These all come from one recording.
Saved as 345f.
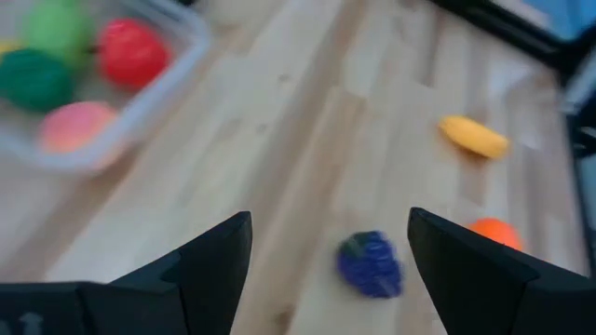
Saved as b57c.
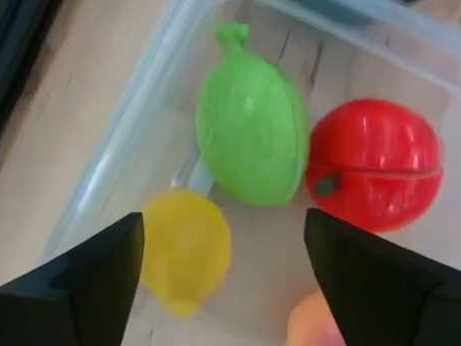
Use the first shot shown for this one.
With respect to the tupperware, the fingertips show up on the right side of the frame.
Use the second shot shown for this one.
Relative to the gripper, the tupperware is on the right.
